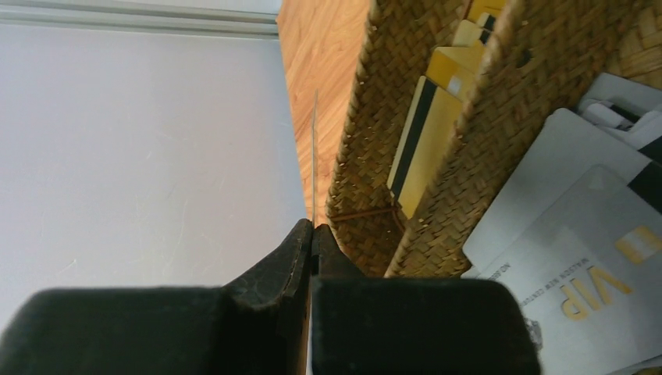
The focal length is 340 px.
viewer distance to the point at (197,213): 0.502 m.
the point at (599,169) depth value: 0.115 m.
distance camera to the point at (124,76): 0.501 m.
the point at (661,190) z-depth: 0.101 m.
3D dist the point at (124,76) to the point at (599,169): 0.578 m.
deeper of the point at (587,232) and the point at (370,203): The point at (370,203).
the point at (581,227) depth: 0.122 m.
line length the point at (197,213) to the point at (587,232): 0.480 m.
